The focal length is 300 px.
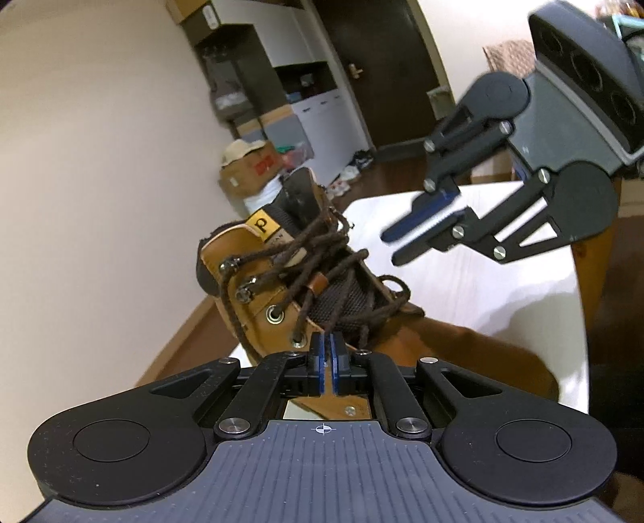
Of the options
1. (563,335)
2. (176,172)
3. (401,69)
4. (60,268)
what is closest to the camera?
(563,335)

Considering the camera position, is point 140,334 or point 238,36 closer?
point 140,334

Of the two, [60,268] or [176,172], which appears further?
[176,172]

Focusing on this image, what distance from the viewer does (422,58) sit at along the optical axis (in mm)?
2861

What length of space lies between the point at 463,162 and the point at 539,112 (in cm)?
6.5

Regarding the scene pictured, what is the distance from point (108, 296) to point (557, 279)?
1.900 meters

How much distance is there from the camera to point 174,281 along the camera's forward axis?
1.859m

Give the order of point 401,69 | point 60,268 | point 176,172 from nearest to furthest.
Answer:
point 60,268 → point 176,172 → point 401,69

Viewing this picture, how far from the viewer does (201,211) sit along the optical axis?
2.090 m

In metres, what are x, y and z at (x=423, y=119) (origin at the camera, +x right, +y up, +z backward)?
(1.320, 1.873, -3.386)

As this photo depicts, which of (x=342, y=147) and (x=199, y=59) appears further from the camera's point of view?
(x=342, y=147)

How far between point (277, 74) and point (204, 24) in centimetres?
99.0

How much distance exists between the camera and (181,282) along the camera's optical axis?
1.902 meters

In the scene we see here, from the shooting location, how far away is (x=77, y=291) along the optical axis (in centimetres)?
125.8

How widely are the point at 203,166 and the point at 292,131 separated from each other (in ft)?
2.976

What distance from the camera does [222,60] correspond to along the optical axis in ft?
7.211

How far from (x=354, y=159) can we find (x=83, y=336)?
323.1 centimetres

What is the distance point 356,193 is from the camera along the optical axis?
280.2cm

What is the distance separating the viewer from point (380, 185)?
9.096ft

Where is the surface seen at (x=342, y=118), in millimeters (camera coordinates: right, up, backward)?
(275, 1789, -3352)

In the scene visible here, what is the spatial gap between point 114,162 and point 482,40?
2.420 m

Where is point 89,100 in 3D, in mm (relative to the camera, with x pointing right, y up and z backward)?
(-1428, 1025, -1238)

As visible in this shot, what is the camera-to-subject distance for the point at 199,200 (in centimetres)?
208.0
